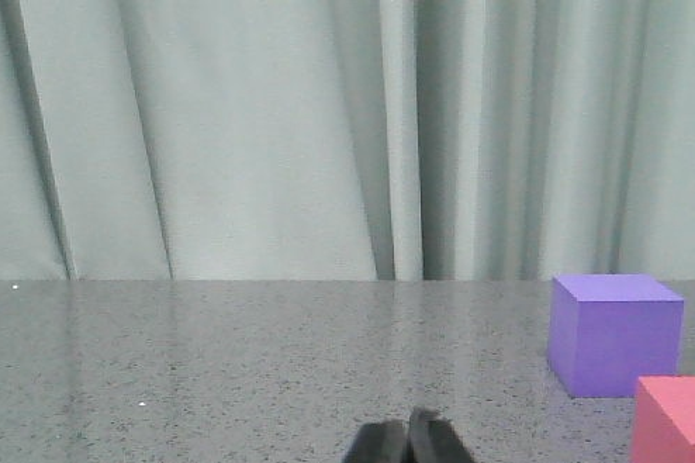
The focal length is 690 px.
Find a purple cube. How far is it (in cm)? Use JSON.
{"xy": [614, 322], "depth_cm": 39.6}
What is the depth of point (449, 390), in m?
0.421
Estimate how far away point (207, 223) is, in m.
0.660
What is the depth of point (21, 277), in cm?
66.9
